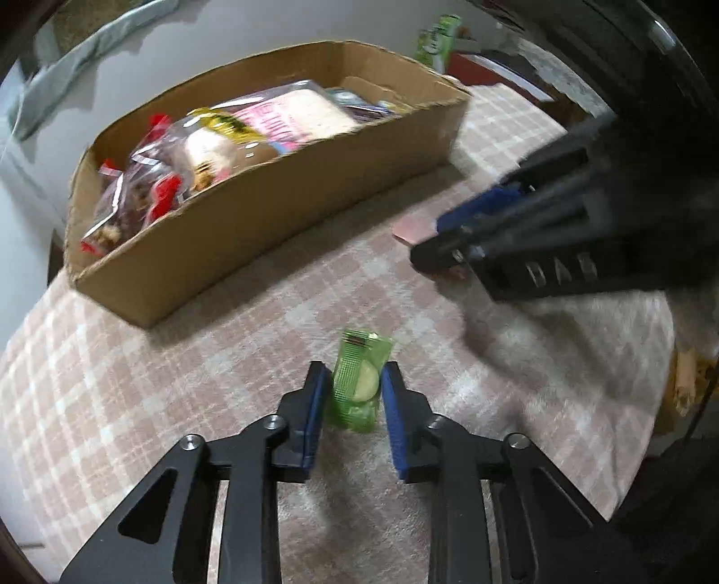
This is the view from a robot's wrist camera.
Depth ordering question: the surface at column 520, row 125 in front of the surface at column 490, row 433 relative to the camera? nope
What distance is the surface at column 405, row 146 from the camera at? Looks like 134 mm.
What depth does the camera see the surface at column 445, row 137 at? Its depth is about 150 mm.
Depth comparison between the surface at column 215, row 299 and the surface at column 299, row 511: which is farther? The surface at column 215, row 299, I'd say.
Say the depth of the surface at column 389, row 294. Around 143 mm.
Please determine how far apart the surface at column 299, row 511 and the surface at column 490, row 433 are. Around 98 mm.
